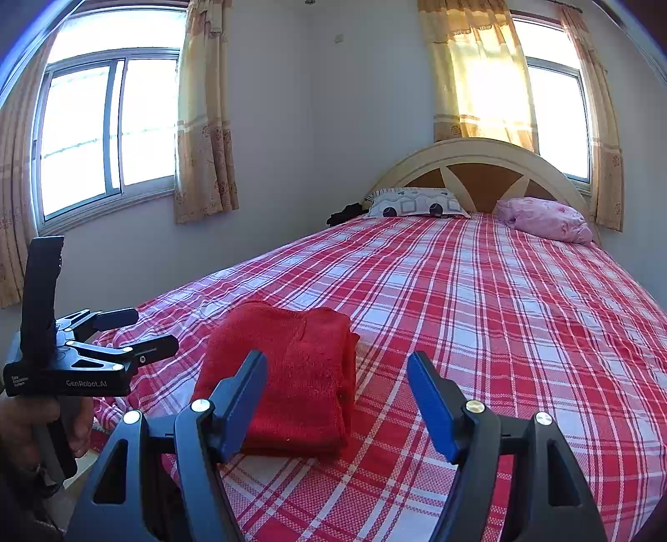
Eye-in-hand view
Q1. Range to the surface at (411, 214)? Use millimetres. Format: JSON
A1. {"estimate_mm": 1384}

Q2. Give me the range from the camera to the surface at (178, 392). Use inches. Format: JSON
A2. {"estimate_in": 11.6}

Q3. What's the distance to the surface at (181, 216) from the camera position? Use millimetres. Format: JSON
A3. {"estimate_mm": 1238}

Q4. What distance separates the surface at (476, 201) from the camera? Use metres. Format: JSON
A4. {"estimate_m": 1.543}

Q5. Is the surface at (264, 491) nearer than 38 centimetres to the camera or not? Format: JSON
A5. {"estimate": true}

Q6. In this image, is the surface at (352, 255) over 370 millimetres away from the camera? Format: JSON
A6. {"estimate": true}

